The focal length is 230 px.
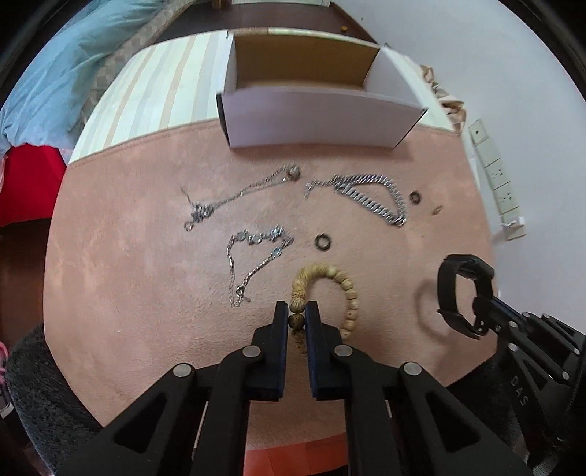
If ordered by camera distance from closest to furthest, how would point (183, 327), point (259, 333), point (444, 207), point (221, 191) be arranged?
point (259, 333), point (183, 327), point (221, 191), point (444, 207)

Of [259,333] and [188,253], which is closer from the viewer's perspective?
[259,333]

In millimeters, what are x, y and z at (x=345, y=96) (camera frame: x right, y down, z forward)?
(40, -117, 142)

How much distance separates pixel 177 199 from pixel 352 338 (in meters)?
0.192

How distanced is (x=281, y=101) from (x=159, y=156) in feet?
0.441

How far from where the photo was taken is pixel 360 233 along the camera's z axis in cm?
19.2

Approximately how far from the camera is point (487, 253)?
21.2cm

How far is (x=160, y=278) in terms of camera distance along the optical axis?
0.532ft

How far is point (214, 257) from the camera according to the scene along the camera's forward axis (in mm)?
172

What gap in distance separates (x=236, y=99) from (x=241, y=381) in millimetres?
168

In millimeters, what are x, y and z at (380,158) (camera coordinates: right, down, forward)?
(92, -96, 214)

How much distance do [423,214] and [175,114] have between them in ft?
0.973

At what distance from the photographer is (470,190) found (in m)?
0.229

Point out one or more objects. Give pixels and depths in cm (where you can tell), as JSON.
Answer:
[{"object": "dark ring", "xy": [323, 241]}, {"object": "bead bracelet", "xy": [352, 294]}, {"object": "thin silver chain", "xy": [256, 252]}, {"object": "open white box", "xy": [315, 117], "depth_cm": 16.4}, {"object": "pink desk", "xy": [128, 293], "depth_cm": 15.5}, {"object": "heavy link chain", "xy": [370, 197]}]

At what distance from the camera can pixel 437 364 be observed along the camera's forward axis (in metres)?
0.174

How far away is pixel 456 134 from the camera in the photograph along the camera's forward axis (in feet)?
0.830

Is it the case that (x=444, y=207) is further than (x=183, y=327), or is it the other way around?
(x=444, y=207)

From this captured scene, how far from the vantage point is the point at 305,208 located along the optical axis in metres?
0.191
